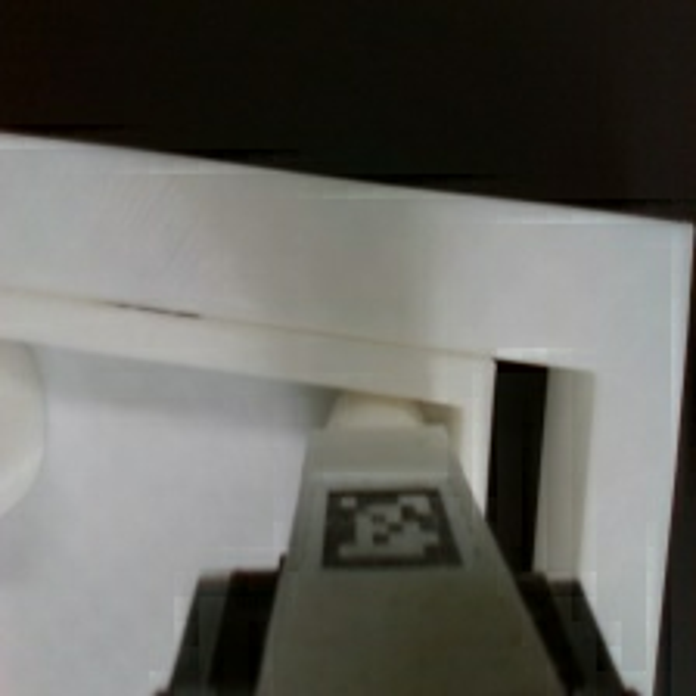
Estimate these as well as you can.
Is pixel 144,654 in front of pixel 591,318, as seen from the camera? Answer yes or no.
no

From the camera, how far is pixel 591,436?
It's 11.3 centimeters away.

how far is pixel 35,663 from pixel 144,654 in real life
Somewhere around 3.5 centimeters.

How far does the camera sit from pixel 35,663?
Roughly 15.1 centimeters from the viewpoint.

